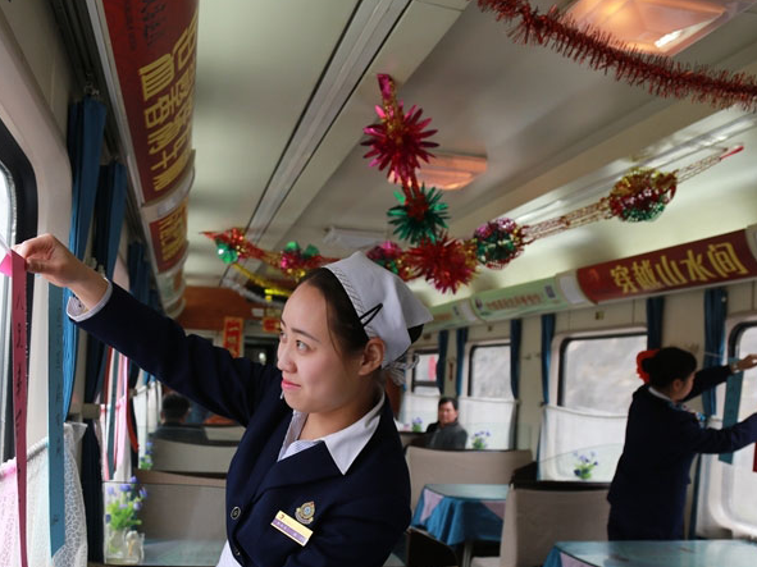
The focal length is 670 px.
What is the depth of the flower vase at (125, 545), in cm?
295.5
